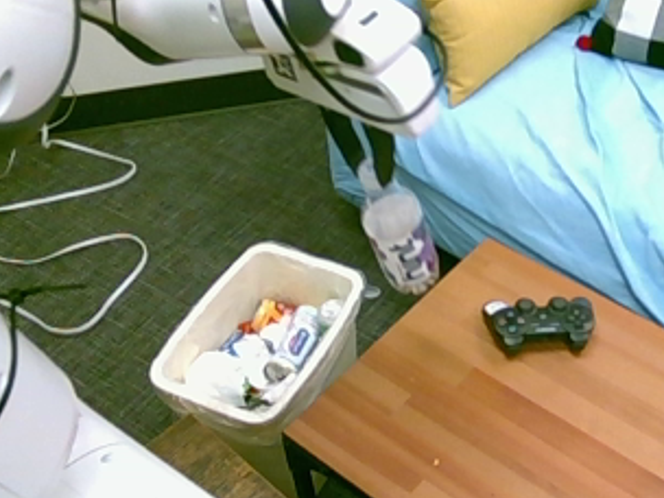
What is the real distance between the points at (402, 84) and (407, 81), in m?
0.005
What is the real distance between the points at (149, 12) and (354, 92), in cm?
21.5
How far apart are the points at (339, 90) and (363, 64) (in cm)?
8.6
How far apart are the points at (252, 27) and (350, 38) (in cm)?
11.6
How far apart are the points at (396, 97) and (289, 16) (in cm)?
15.0
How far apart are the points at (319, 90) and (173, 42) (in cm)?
20.1
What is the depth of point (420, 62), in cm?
73.0
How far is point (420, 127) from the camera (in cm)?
75.1
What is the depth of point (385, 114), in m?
0.767
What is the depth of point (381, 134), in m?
0.817
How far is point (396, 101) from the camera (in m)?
0.733
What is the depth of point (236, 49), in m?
0.635
